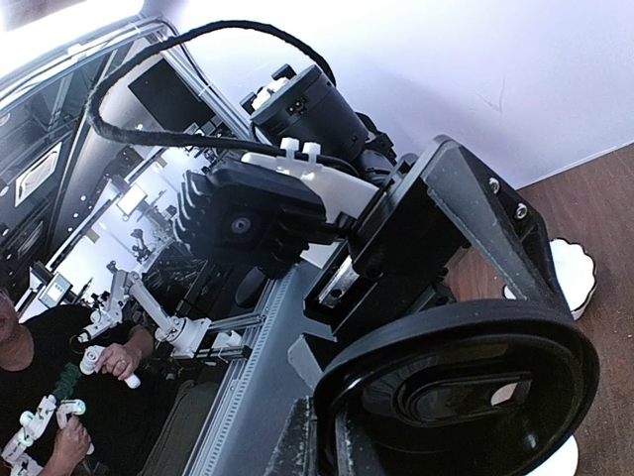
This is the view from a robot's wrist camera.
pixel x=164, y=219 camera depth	336.3 cm.
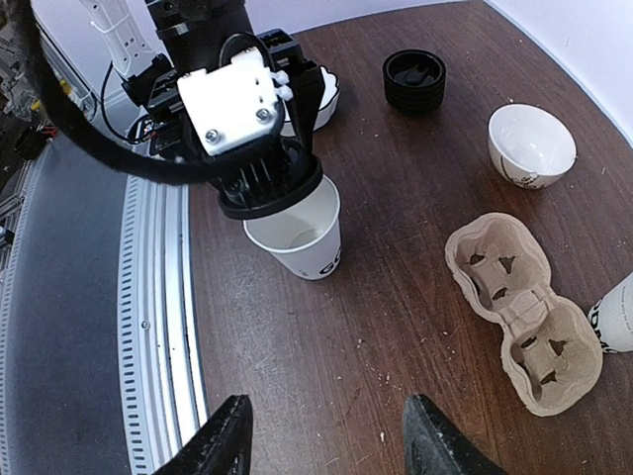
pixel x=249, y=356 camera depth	35.1 cm.
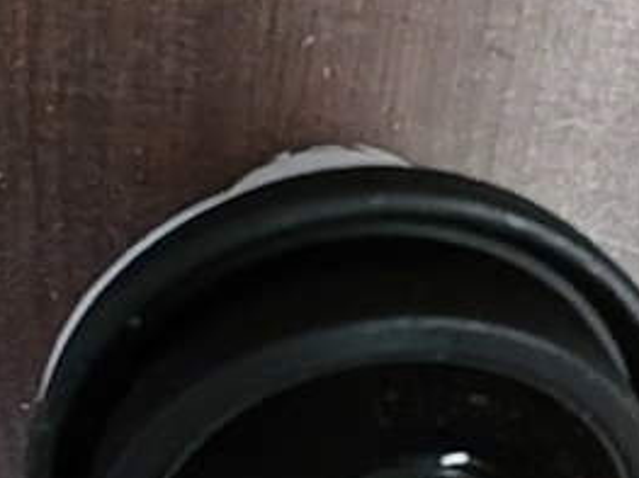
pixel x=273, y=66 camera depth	19.8 cm.
